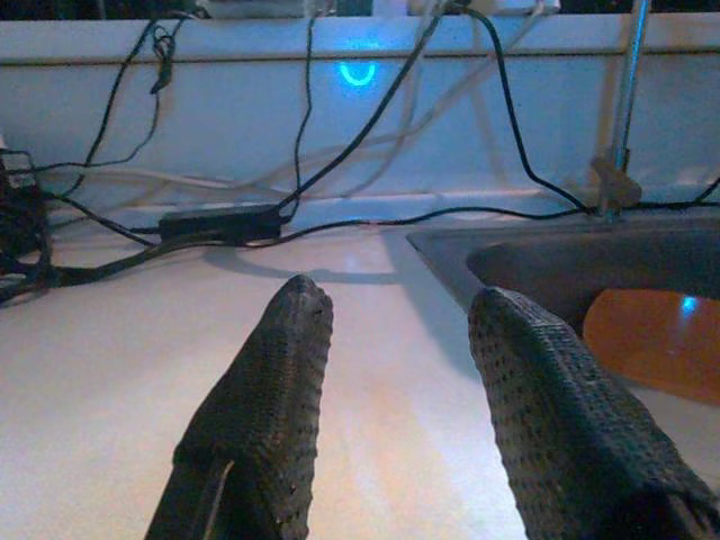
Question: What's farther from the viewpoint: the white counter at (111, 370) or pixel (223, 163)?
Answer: Pixel (223, 163).

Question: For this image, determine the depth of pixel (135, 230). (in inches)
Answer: 20.2 inches.

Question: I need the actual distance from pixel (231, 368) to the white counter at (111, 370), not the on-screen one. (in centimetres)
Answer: 22.5 centimetres.

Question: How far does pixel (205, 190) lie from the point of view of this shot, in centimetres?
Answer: 54.2 centimetres.

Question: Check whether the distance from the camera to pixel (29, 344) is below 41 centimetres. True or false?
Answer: True.

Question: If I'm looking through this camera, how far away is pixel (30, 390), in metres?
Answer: 0.237 metres.

